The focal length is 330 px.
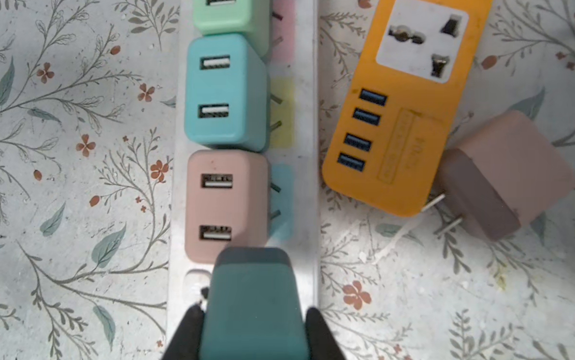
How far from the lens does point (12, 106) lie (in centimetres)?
21.8

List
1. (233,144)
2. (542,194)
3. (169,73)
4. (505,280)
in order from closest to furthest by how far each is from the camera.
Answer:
(233,144), (542,194), (505,280), (169,73)

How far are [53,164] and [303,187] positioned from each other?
7.02 inches

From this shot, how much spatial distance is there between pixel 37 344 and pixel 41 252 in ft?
0.181

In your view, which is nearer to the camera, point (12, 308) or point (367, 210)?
point (367, 210)

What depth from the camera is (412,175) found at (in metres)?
0.158

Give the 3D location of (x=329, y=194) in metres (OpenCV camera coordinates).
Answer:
(0.023, 0.006, 0.193)

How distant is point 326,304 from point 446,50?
138mm

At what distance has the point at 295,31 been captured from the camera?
16.6 cm

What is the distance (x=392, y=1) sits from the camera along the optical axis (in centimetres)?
16.0

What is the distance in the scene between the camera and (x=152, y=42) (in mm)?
206

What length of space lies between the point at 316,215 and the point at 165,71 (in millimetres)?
132

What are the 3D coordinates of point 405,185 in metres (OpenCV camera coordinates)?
(0.054, 0.001, 0.159)

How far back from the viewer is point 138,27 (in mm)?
207

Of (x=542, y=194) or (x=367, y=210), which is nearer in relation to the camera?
(x=542, y=194)

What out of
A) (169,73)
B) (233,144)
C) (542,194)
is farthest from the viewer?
(169,73)

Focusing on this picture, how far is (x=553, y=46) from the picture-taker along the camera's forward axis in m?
0.180

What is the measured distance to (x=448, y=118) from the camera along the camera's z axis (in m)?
0.157

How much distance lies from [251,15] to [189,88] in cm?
3.7

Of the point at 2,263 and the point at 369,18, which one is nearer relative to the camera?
the point at 369,18

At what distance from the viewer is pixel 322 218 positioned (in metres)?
0.194

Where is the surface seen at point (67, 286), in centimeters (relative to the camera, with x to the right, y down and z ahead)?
(-14.6, 6.5, 21.1)

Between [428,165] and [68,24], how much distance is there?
0.251 metres
